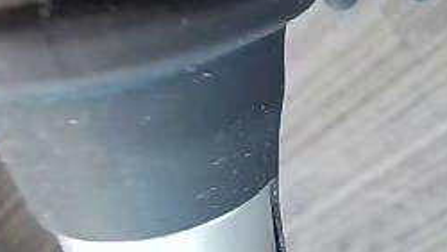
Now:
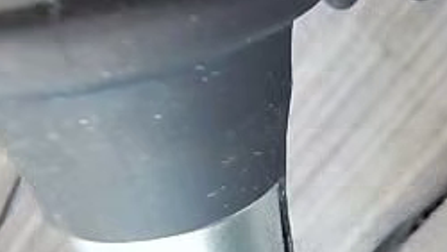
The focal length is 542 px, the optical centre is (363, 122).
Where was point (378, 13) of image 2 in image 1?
[400, 10]
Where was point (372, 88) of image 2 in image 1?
[382, 75]
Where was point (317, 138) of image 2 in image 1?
[327, 104]
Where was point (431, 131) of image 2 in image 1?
[425, 124]
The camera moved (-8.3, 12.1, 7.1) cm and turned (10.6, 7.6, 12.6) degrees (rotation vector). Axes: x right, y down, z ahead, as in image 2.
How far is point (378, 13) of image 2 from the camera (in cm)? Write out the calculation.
Match in image 1: (400, 10)
Lens distortion: small
Corrected for the turn = (400, 10) rotated by (-10.6, -7.6, -12.6) degrees = (314, 114)
Parallax in y = 114 - 13 = 101 px
Pixels from centre = 114 - 122 = -8 px
Depth = (focal length · move down - pixels from centre · move ahead) / parallax = (542 · 12.1 - (-8) · 7.1) / 101 = (6558.2 - (-56.8)) / 101 = 6615 / 101 = 65.5 cm
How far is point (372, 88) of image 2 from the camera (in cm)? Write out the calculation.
Match in image 1: (382, 75)
Lens distortion: small
Corrected for the turn = (382, 75) rotated by (-10.6, -7.6, -12.6) degrees = (311, 180)
Parallax in y = 180 - 88 = 92 px
Pixels from centre = 180 - 122 = 58 px
Depth = (focal length · move down - pixels from centre · move ahead) / parallax = (542 · 12.1 - 58 · 7.1) / 92 = (6558.2 - 411.8) / 92 = 6146.4 / 92 = 66.8 cm
